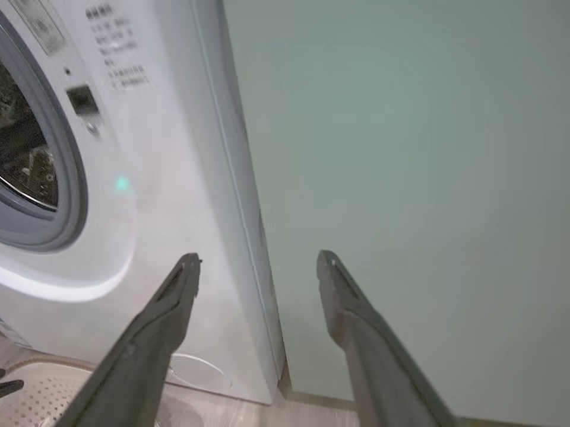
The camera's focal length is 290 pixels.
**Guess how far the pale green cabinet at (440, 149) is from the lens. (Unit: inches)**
Looks like 7.4 inches.

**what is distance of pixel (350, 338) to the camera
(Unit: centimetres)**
The camera is 7.8 centimetres from pixel (350, 338).

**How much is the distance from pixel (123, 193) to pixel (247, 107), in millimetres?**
Somewhere around 160 millimetres.

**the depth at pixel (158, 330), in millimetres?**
Close to 70 millimetres.

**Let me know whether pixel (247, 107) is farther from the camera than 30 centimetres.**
No.

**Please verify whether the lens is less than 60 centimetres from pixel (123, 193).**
Yes.

